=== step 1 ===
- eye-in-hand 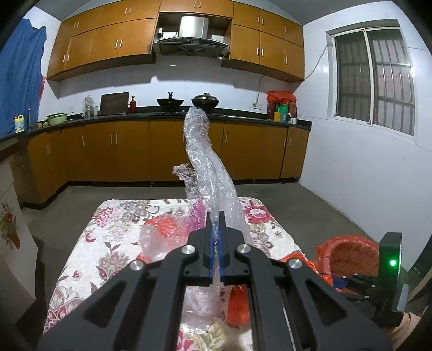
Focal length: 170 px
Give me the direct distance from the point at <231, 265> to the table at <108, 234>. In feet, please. 1.3
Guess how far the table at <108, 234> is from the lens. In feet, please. 1.1
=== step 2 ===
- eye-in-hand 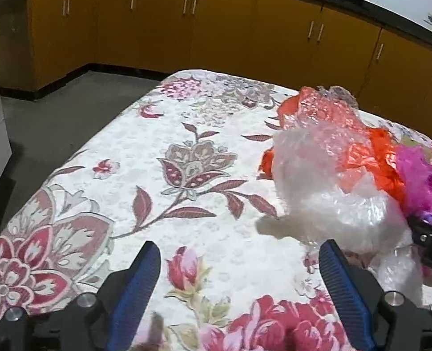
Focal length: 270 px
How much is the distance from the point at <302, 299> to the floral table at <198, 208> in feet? 0.4
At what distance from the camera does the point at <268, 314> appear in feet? 0.5
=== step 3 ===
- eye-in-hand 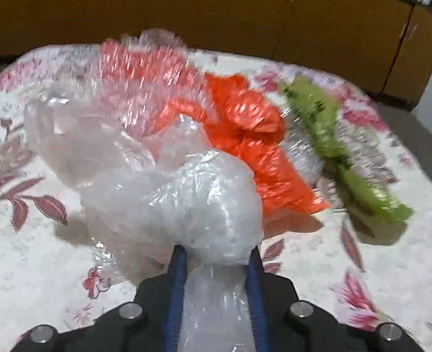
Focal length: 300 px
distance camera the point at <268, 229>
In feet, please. 0.6
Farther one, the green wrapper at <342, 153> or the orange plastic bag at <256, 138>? green wrapper
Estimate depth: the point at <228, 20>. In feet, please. 4.7
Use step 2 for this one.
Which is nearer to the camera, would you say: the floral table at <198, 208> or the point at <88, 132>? floral table at <198, 208>
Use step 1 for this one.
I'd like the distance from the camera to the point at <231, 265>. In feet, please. 0.2
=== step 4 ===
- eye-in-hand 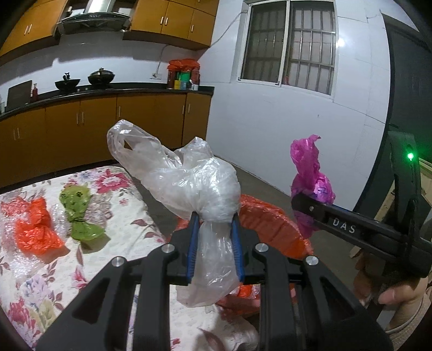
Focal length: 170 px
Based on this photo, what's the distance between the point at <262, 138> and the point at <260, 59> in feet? 3.3
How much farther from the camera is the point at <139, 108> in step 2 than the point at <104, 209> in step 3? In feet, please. 0.7
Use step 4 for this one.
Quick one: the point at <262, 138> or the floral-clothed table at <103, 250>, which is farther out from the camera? point at <262, 138>
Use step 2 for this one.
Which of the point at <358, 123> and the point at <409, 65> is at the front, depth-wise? point at <358, 123>
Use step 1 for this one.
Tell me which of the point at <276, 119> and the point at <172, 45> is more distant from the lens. point at <276, 119>
